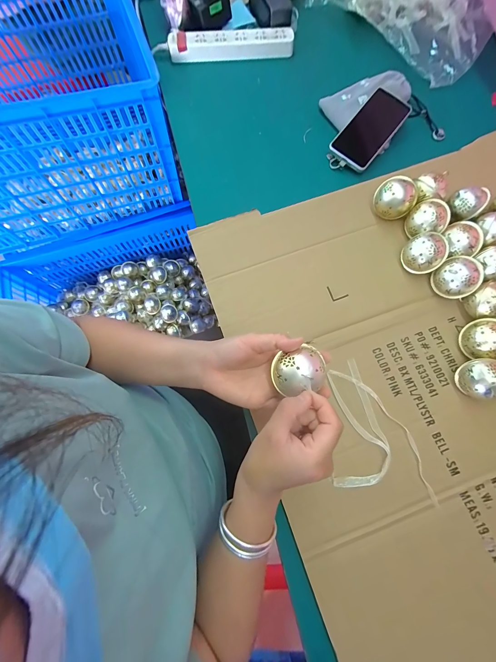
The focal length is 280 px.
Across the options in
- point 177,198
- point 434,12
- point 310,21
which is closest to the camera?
point 434,12

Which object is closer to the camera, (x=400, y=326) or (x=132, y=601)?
(x=132, y=601)

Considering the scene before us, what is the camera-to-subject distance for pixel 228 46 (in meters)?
0.592

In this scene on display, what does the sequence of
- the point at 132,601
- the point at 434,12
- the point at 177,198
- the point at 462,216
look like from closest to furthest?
the point at 132,601 → the point at 462,216 → the point at 434,12 → the point at 177,198

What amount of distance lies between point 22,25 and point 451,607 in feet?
5.086

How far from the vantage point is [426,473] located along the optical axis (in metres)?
0.368

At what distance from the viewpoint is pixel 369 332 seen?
42.2 centimetres

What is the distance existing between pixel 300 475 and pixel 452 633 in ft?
1.036

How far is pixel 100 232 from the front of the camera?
91.8 centimetres

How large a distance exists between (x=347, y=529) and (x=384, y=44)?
896 millimetres

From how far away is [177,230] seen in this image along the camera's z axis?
39.76 inches

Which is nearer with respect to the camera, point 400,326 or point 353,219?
point 400,326

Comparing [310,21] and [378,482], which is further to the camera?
[310,21]

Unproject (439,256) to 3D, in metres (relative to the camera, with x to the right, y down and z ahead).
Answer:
(0.278, -0.108, 0.399)

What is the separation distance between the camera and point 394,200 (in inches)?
16.98

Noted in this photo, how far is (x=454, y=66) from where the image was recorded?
568 mm

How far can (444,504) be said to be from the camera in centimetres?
35.8

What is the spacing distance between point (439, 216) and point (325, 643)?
1.920ft

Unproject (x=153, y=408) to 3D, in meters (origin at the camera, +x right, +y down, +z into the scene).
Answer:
(-0.128, 0.104, 0.371)

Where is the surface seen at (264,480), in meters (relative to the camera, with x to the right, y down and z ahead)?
(0.015, 0.140, 0.258)

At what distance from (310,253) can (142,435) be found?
0.363 metres

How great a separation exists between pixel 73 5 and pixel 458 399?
140.3 cm

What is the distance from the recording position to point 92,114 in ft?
1.891
